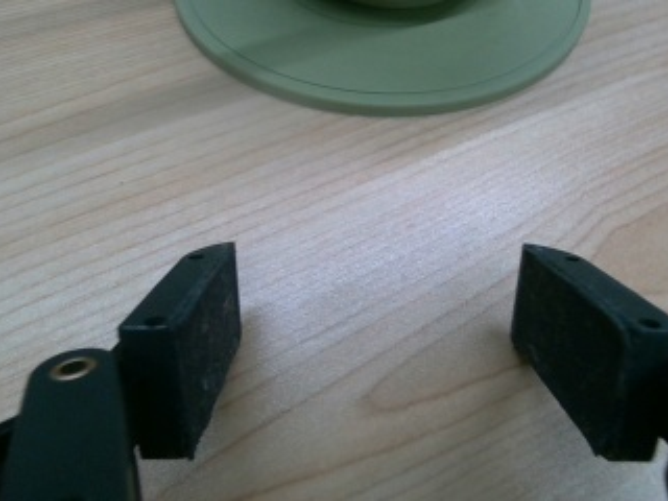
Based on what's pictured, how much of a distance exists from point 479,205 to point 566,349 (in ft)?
0.19

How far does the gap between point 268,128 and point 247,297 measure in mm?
56

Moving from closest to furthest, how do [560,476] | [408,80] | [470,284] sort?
1. [560,476]
2. [470,284]
3. [408,80]

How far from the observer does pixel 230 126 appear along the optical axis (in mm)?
138

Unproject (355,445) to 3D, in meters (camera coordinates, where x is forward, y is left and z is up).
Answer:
(0.094, -0.005, -0.040)

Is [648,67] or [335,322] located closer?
[335,322]

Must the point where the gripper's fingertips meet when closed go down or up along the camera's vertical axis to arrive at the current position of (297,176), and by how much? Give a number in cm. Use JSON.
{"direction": "up", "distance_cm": 2.9}

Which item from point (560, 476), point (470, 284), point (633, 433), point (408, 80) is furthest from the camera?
point (408, 80)

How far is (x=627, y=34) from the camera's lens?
6.43 inches

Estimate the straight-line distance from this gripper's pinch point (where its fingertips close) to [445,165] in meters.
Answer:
0.04

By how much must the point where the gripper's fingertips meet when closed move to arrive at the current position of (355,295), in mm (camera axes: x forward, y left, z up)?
(-3, 4, -3)

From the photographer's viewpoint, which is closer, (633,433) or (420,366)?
(633,433)

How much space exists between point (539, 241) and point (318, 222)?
5.8cm

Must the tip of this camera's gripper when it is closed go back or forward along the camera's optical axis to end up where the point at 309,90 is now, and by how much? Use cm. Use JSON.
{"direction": "forward", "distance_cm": 2.7}

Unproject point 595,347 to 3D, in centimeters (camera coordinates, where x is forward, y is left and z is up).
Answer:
(6.8, -3.9, -1.5)

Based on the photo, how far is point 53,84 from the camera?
0.15 metres

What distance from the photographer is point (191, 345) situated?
6.7 centimetres

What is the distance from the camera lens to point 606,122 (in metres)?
0.14

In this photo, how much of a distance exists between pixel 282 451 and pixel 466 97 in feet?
0.37

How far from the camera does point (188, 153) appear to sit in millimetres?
132

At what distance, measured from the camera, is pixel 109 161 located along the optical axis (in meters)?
0.13

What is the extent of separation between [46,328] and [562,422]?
11.8cm

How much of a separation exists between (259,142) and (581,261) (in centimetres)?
9.2

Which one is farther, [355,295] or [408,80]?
[408,80]

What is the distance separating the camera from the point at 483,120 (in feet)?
0.46

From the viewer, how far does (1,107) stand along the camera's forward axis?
140mm

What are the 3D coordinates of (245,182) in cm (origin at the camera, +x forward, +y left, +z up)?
(12.7, 2.5, 1.9)
